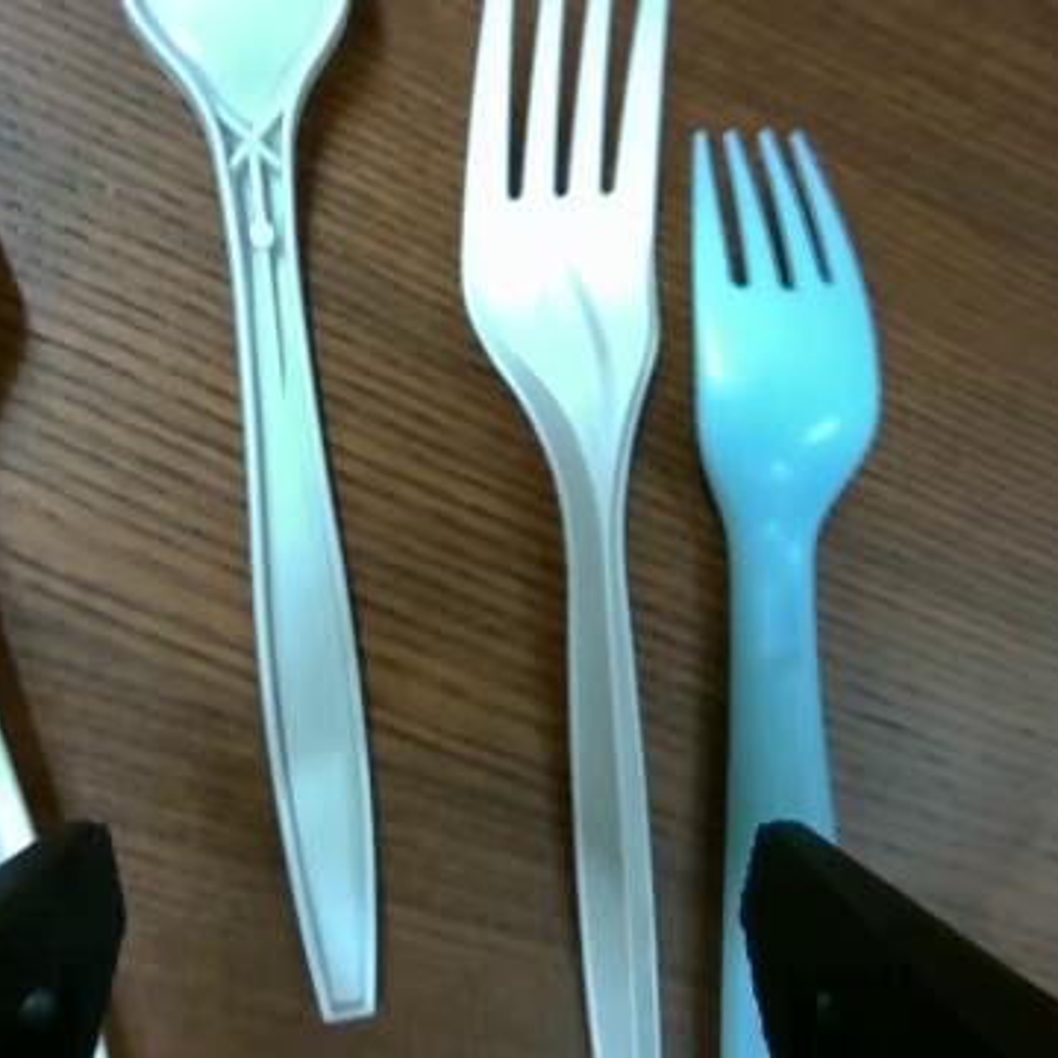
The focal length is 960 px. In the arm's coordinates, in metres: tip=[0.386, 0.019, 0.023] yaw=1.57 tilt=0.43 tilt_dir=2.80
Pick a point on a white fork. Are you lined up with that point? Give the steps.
White fork: at (553, 245)
Going straight down, the gripper lands at: (394, 761)
Gap right in the picture ≈ 0.020 m
Gap up in the picture ≈ 0.070 m
Picture right, in the arm's axes = (cos(yaw), sin(yaw)) = (cos(1.57), sin(1.57)) = (0.001, 1.000)
Picture up, in the arm's axes = (-sin(yaw), cos(yaw)) = (-1.000, 0.001)
Move = gap right * picture right + gap up * picture up = 0.020 * (0.001, 1.000) + 0.070 * (-1.000, 0.001) = (-0.070, 0.020) m
Target = tip + move = (0.386, 0.019) + (-0.070, 0.020) = (0.316, 0.039) m
Length of the move = sqrt((-0.070)^2 + 0.020^2) = 0.073 m
Lined up (within 0.02 m)? 0.073 >= 0.02, so no
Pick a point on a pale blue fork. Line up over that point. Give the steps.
Pale blue fork: at (783, 321)
Going straight down, the gripper lands at: (394, 761)
Gap right in the picture ≈ 0.050 m
Gap up in the picture ≈ 0.061 m
Picture right, in the arm's axes = (cos(yaw), sin(yaw)) = (cos(1.57), sin(1.57)) = (0.001, 1.000)
Picture up, in the arm's axes = (-sin(yaw), cos(yaw)) = (-1.000, 0.001)
Move = gap right * picture right + gap up * picture up = 0.050 * (0.001, 1.000) + 0.061 * (-1.000, 0.001) = (-0.061, 0.050) m
Target = tip + move = (0.386, 0.019) + (-0.061, 0.050) = (0.325, 0.069) m
Length of the move = sqrt((-0.061)^2 + 0.050^2) = 0.079 m
Lined up to begin with (within 0.02 m)? 0.079 >= 0.02, so no
